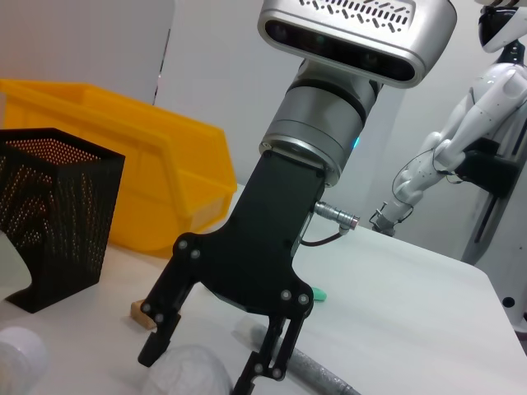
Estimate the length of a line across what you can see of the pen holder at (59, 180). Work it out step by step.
Real size ≈ 13.1 cm
Opposite edges: (62, 132), (62, 299)
Size in the image = 299 - 132 = 167 px
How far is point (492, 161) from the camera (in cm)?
185.0
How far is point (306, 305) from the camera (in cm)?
26.8
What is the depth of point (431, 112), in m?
2.486
